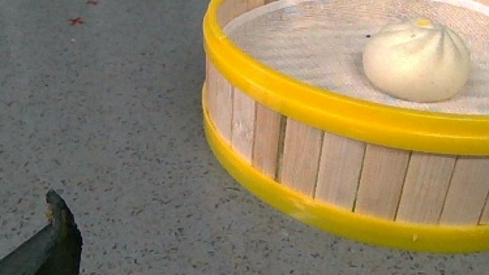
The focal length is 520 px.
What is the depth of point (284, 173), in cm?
23.1
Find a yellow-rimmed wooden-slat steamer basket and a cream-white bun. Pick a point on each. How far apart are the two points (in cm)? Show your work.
Yellow-rimmed wooden-slat steamer basket: at (374, 173), depth ≈ 20.7 cm
Cream-white bun: at (416, 60), depth ≈ 26.9 cm
Offset across the image ≈ 6.4 cm
Depth offset = 26.9 − 20.7 = 6.2 cm
Straight-line distance = √(offset across the image² + depth offset²) = √(6.4² + 6.2²) = 8.9 cm
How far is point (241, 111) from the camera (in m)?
0.235
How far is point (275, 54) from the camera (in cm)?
31.7
